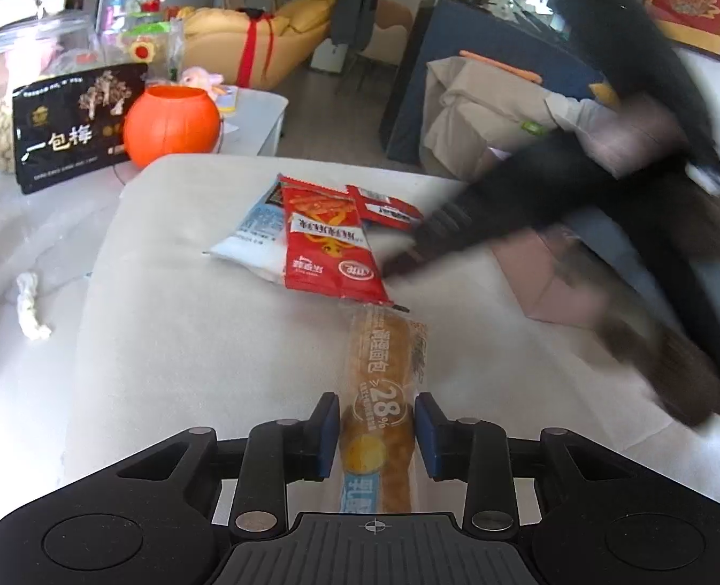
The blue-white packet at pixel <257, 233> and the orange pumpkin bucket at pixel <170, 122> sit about 36 cm from each other.
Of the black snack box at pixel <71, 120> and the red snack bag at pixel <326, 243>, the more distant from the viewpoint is the black snack box.
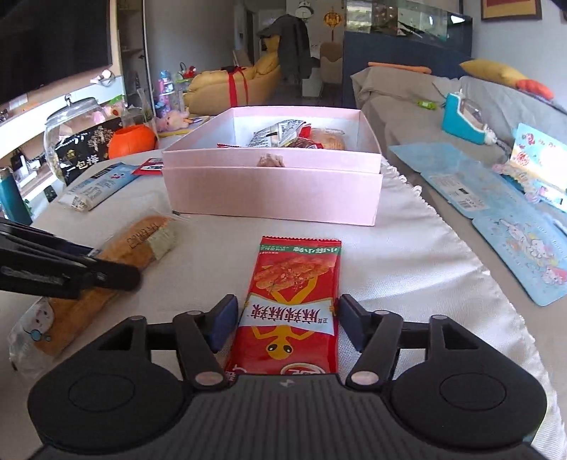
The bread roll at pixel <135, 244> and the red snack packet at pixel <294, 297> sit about 13 cm from each other.
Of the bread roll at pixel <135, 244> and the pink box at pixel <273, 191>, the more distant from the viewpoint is the pink box.
